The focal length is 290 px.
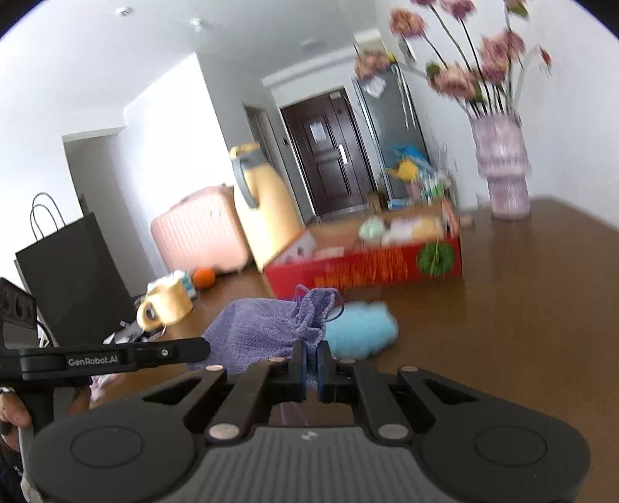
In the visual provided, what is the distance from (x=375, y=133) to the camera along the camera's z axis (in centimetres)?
282.9

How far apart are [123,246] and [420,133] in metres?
4.23

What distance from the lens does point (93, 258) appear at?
0.58 meters

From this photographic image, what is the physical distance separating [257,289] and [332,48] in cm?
440.6

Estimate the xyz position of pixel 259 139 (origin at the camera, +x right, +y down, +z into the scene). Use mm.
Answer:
(-734, -1976, 3737)

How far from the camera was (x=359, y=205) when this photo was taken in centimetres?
490.6

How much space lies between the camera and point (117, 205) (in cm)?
336.0

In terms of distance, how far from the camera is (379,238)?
577 millimetres

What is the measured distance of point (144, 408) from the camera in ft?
0.21

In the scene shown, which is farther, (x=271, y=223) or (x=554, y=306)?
(x=271, y=223)

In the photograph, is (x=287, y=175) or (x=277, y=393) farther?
(x=287, y=175)

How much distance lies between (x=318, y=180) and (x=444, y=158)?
310.6 centimetres

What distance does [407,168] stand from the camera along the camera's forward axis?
100.67 inches

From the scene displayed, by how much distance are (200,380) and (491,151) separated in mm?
670

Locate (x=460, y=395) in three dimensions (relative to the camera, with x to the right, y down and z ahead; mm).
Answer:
(48, 37, 77)

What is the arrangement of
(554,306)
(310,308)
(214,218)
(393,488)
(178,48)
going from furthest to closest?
(178,48), (214,218), (554,306), (310,308), (393,488)

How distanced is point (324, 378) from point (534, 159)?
37.45 inches

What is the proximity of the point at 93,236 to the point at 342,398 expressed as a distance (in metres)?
0.76

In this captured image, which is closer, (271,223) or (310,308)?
(310,308)

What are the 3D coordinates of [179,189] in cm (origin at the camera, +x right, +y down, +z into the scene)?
(-154.6, -104.2, 305.0)

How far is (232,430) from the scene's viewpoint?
61 mm

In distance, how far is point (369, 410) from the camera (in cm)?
7.1

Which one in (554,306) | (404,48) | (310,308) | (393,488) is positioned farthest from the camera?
(404,48)
